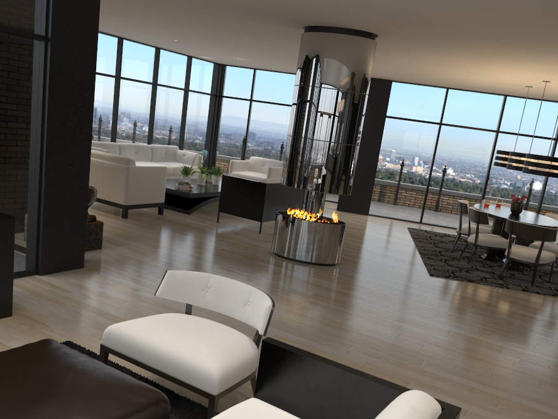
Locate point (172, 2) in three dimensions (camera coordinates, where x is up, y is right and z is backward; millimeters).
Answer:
(2265, -1176, -6282)

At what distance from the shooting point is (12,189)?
4.66 metres

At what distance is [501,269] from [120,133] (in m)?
7.29

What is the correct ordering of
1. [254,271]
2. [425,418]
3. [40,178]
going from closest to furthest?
[425,418]
[40,178]
[254,271]

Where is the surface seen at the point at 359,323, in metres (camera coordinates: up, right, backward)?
(-1.01, 0.72, -4.88)

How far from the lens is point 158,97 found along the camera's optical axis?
11509 mm

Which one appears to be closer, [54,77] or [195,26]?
[54,77]

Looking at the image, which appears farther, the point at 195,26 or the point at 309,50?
the point at 195,26

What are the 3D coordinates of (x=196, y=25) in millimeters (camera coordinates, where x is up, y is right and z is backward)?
(2472, -1118, -7683)

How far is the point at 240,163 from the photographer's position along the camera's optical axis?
11.7 metres

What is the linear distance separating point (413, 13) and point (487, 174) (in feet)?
22.3

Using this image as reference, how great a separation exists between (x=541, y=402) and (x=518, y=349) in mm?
1042

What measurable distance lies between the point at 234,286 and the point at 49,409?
56.6 inches

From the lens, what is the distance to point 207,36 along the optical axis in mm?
8602

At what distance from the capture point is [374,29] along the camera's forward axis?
622cm

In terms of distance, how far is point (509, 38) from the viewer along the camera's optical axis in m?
5.66

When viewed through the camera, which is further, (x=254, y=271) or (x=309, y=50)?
(x=309, y=50)

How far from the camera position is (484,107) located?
438 inches

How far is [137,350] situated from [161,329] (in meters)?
0.17

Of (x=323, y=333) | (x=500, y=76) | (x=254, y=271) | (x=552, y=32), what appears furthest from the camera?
(x=500, y=76)

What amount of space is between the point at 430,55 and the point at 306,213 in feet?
8.79

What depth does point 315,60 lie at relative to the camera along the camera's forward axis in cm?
649

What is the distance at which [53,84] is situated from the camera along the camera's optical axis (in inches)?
186
